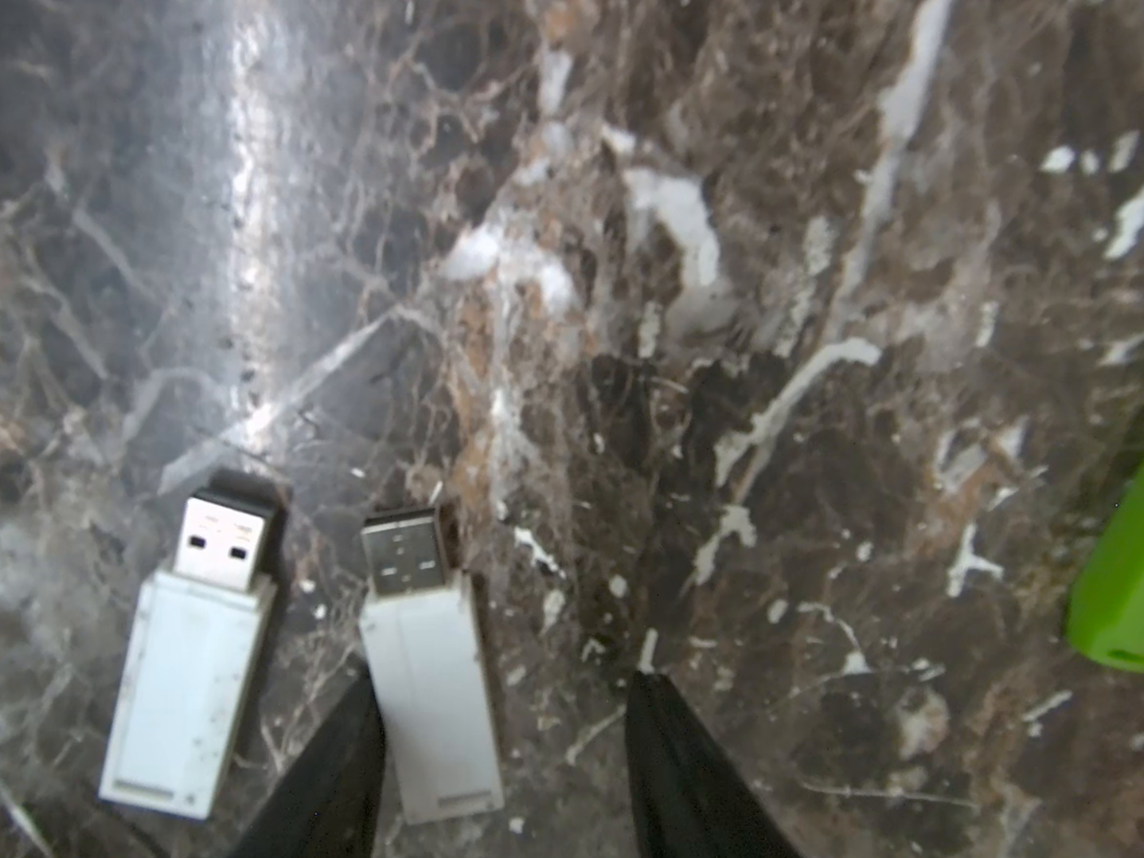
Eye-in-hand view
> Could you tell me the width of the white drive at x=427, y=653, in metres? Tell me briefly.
The white drive at x=427, y=653: about 0.019 meters.
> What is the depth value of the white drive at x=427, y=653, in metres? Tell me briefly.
About 0.089 meters from the camera.
